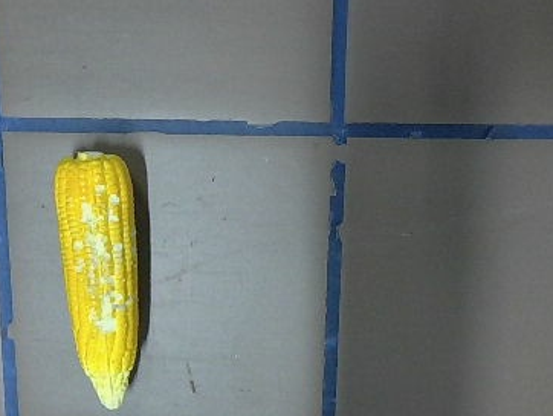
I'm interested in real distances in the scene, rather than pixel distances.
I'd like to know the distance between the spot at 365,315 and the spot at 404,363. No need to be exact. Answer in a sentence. It's about 5 cm.
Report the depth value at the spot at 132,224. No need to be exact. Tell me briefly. Somewhere near 47 cm.
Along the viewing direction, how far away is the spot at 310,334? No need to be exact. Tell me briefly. 52 cm from the camera.
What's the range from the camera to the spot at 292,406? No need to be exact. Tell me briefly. About 53 cm from the camera.
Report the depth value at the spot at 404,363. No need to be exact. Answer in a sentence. That's 52 cm.
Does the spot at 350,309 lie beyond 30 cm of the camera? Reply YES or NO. YES.
